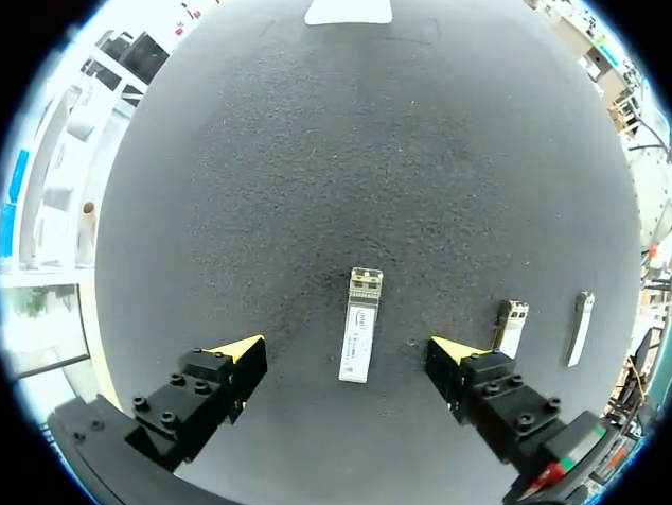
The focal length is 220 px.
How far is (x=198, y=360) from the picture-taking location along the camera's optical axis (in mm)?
65

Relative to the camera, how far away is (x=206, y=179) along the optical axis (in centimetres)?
12.3

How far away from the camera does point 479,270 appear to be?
0.10 m

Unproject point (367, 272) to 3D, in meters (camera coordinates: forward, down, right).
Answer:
(0.103, 0.009, 0.015)

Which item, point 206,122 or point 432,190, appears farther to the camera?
point 206,122

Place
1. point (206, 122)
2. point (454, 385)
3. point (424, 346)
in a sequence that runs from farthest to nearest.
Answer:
point (206, 122) → point (424, 346) → point (454, 385)

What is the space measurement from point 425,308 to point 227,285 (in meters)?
0.11

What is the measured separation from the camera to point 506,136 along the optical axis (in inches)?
3.96

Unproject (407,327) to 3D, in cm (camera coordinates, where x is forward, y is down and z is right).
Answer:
(10.3, 3.7, 3.6)

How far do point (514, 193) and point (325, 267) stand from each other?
120 millimetres

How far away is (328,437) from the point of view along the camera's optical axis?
103 millimetres

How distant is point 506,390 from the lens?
0.04 meters

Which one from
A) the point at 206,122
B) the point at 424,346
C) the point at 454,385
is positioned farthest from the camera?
the point at 206,122

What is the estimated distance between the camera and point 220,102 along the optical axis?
0.13 m

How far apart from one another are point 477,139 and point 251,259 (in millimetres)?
151

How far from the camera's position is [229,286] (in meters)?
0.12

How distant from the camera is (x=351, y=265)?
108 millimetres

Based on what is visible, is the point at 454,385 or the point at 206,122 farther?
the point at 206,122

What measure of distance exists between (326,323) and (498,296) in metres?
0.10

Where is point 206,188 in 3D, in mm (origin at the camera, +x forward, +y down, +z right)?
(122, -42, -84)

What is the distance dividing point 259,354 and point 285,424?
59 millimetres

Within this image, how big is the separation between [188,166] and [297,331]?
0.14 m
